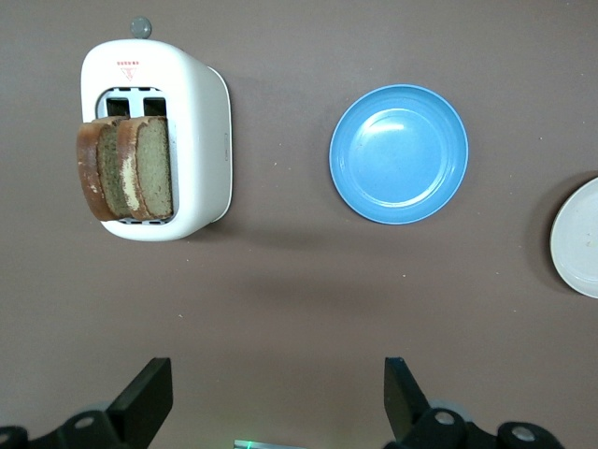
> Compute the left/right, up/down and forward/back components of the move to the slice at (142, 139), in the hand frame. (Unit: centimetres)
Left: 14.4 cm, up: 13.1 cm, forward: 19.7 cm
> Compute the left/right, up/down and forward/back components of the move to the blue plate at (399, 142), in the hand frame. (Unit: centimetres)
Right: 15.3 cm, up: 15.6 cm, forward: 38.3 cm
